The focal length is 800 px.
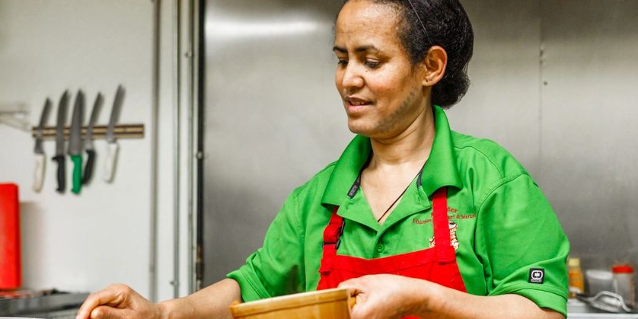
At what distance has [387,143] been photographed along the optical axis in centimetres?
158

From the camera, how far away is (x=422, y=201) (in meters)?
1.46

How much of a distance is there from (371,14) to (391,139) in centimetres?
26

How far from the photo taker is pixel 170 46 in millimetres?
3399

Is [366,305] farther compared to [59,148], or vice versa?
[59,148]

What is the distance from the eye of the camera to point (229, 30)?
133 inches

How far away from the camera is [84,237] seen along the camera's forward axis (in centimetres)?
344

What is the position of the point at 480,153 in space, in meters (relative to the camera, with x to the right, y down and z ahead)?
(0.29, -0.01, 1.47)

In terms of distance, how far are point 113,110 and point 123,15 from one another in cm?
42

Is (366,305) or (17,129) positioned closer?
(366,305)

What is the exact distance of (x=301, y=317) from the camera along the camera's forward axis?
3.02 ft

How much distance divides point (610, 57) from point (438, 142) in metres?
1.82

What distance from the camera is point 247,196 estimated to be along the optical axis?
334cm

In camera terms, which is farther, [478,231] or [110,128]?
[110,128]

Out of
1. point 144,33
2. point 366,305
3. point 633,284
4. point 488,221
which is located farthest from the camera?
point 144,33

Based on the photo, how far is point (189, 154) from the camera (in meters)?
3.36

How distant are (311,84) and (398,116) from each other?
1.85m

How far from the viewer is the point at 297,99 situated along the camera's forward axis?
3.31 m

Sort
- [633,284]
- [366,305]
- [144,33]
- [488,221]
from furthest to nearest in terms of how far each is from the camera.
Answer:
[144,33] > [633,284] > [488,221] > [366,305]

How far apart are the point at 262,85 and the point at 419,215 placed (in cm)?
198

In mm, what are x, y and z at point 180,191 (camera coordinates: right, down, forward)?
(-591, 137, 3375)

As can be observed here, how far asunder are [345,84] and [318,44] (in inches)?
74.3

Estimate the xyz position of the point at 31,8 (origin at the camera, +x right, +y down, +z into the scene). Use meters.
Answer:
(-1.30, -0.68, 3.57)
